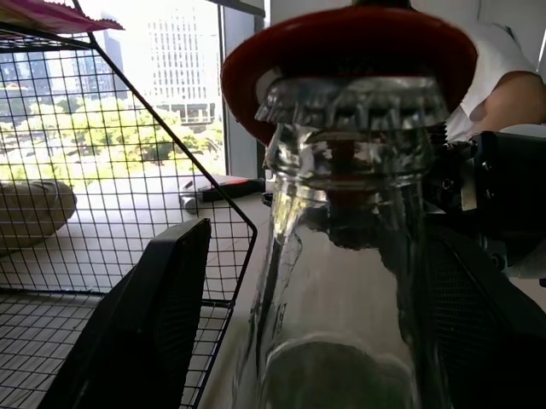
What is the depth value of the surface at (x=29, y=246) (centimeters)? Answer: 37.4cm
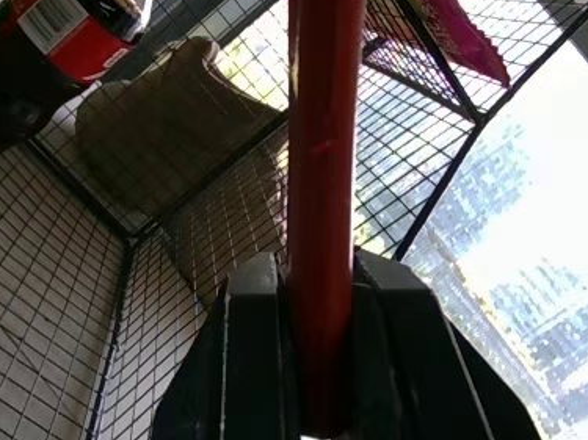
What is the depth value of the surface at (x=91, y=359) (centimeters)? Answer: 27.5cm
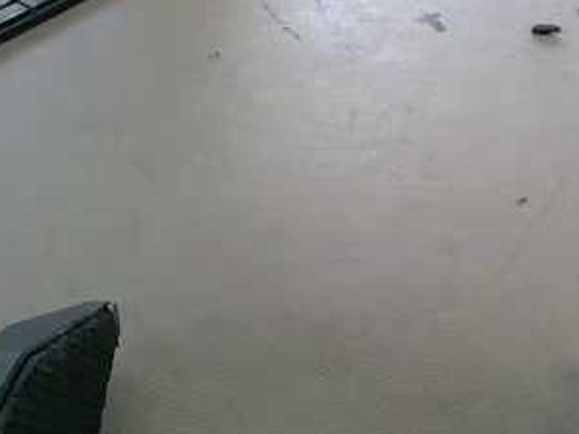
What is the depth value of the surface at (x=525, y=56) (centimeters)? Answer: 17.6cm
